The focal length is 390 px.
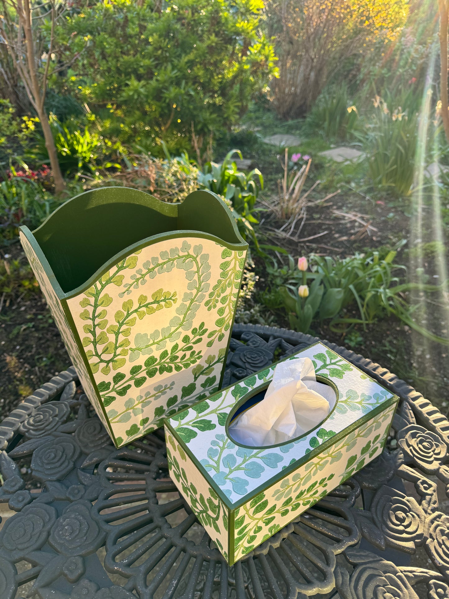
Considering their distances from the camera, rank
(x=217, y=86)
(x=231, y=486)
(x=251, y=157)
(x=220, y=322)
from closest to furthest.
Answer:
(x=231, y=486) < (x=220, y=322) < (x=217, y=86) < (x=251, y=157)

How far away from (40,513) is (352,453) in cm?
71

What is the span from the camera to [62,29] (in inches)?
114

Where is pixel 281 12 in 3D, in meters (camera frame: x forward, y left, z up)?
(5.37, -0.78, 3.96)

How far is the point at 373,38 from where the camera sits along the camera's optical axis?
17.4ft

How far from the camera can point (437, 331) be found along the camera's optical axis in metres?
1.86

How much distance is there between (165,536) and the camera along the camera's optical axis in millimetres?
842

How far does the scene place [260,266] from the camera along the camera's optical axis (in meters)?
2.31

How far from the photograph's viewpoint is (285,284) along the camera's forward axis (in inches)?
81.9

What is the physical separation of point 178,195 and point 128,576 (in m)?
1.69

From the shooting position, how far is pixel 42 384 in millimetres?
1767

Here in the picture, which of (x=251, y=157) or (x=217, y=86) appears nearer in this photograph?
(x=217, y=86)

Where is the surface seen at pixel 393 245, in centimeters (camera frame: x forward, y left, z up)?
(244, -106, 34)

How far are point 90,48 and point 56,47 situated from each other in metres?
0.38

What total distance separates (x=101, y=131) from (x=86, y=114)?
39 centimetres

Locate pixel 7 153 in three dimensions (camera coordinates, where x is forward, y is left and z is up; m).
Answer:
(3.44, 1.92, 1.29)

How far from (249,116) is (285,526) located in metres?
5.22

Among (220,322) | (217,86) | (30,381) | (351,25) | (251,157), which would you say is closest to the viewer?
(220,322)

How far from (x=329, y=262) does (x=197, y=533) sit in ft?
4.19

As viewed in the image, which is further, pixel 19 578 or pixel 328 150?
pixel 328 150

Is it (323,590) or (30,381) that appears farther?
(30,381)

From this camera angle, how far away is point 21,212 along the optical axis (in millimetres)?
2482

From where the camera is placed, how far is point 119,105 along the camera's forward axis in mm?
3180
